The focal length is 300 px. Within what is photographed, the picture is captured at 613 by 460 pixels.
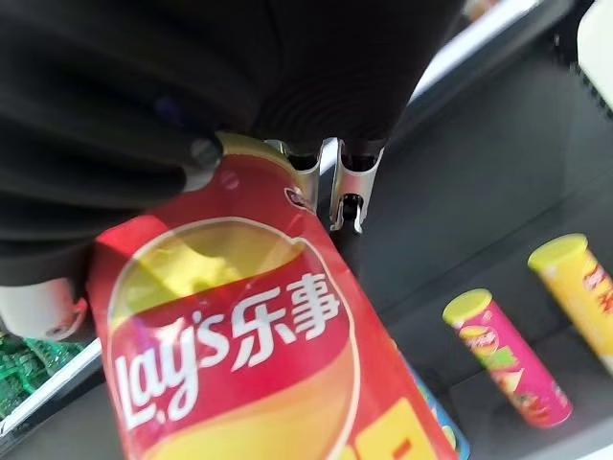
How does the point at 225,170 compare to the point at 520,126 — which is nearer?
the point at 225,170

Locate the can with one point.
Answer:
(238, 355)

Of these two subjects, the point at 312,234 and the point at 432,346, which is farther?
the point at 432,346

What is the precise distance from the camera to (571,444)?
0.365m

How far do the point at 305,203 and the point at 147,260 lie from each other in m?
0.045

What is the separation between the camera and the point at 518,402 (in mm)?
410

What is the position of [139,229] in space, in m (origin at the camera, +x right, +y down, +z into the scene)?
(-0.038, -0.004, 0.075)

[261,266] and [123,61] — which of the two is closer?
[123,61]

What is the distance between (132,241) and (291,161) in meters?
0.058

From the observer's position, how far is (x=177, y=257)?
7.3 cm

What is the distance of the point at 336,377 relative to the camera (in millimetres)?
68

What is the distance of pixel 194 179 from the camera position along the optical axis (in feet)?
0.213

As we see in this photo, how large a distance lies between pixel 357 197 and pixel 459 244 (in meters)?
0.517

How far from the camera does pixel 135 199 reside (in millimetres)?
60

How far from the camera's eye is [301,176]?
0.349ft

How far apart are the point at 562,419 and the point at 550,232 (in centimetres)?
28.6

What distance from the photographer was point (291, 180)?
9.3 cm

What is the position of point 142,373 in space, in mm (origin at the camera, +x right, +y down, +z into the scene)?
(-32, 27, 64)
